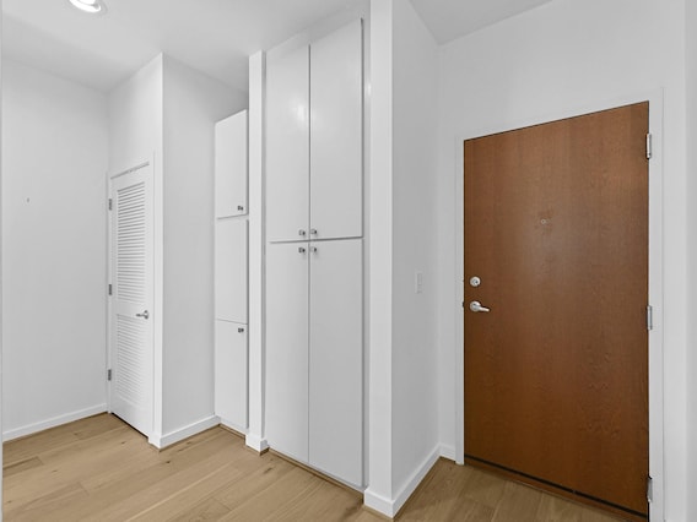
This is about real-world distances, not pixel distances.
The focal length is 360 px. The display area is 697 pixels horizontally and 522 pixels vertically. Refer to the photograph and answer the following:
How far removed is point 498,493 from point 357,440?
79 centimetres

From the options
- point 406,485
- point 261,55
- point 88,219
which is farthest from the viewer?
point 88,219

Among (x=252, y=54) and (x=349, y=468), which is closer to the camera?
(x=349, y=468)

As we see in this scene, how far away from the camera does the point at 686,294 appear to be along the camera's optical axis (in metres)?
1.56

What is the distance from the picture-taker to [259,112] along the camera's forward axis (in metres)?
2.32

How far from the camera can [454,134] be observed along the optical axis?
2186 mm

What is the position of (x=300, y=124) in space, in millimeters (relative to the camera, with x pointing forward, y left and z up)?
(2090, 284, 800)

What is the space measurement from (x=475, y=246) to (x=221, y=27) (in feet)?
6.52

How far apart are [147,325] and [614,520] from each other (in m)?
2.85

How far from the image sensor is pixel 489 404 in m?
2.07

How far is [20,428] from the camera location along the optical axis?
2.47 meters

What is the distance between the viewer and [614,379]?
1.72 meters

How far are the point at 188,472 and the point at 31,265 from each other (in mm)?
1867

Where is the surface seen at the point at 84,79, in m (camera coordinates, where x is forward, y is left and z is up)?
(2.72, 2.02, 1.39)

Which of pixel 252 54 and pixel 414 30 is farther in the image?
pixel 252 54

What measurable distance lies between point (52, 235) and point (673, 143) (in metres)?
3.80

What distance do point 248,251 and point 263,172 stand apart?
548 mm

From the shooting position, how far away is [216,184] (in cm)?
267

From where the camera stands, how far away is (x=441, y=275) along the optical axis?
2.26 meters

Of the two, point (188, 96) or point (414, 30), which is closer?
point (414, 30)

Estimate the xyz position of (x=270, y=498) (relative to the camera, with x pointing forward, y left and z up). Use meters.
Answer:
(1.84, 0.40, -1.22)

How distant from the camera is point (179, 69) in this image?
97.6 inches

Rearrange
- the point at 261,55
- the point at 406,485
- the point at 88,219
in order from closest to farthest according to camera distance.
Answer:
the point at 406,485
the point at 261,55
the point at 88,219
